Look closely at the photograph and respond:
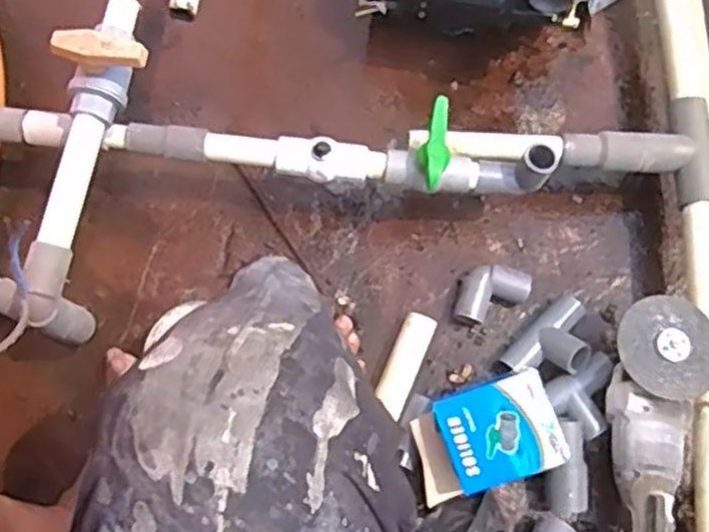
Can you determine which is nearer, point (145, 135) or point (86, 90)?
point (86, 90)

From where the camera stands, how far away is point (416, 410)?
29.67 inches

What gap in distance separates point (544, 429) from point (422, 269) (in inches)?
8.79

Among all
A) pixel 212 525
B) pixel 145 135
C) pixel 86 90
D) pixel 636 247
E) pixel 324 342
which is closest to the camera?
pixel 212 525

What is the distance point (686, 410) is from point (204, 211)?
0.530 meters

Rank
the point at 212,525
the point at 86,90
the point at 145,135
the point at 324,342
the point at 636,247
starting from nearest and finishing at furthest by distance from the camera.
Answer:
the point at 212,525, the point at 324,342, the point at 86,90, the point at 145,135, the point at 636,247

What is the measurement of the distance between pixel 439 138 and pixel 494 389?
0.239m

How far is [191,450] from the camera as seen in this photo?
27.0cm

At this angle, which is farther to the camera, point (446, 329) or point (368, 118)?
point (368, 118)

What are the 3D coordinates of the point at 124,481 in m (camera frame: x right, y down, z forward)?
(-0.084, 0.079, 0.279)

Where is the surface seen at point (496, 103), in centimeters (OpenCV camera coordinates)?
(16.5, -18.9, 88.4)

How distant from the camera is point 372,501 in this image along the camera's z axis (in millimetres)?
300

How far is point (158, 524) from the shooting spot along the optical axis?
27.1 centimetres

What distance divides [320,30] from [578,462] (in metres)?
0.573

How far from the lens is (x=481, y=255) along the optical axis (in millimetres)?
827

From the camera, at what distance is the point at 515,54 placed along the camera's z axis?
90.1cm

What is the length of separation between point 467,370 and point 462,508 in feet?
0.457

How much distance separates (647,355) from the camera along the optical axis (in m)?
0.703

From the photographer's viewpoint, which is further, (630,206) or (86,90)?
(630,206)

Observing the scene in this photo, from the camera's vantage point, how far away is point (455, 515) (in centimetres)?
72.0

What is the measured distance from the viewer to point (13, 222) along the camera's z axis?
866mm

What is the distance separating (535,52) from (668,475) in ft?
1.637

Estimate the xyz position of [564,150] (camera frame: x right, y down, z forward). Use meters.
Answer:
(0.213, -0.117, 0.769)
